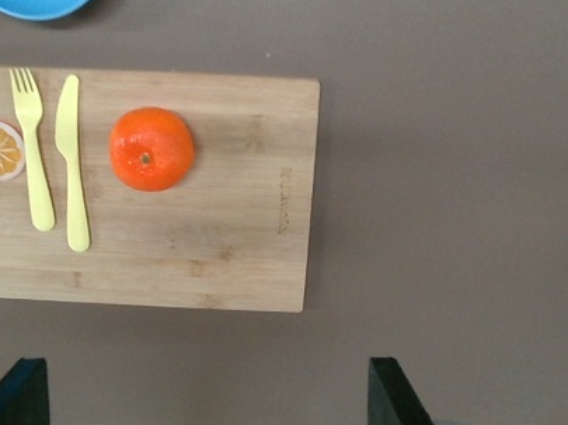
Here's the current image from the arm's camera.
<question>If only a small patch of counter is free, is the wooden cutting board at pixel [219, 241] the worse one to put there rather than the orange at pixel [150, 140]?
(A) no
(B) yes</question>
<answer>B</answer>
<question>If the wooden cutting board at pixel [219, 241] were laid flat and centered on top of the orange at pixel [150, 140], would it overhang the edges?
(A) yes
(B) no</question>
<answer>A</answer>
